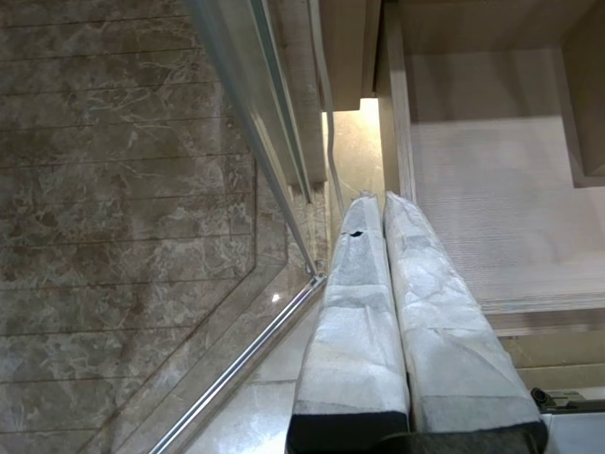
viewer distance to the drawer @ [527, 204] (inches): 22
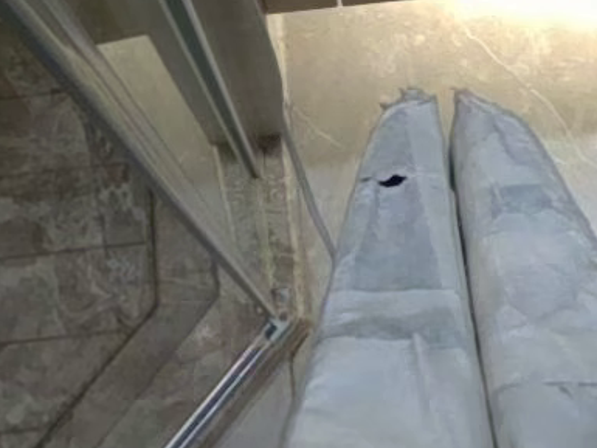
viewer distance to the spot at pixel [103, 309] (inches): 35
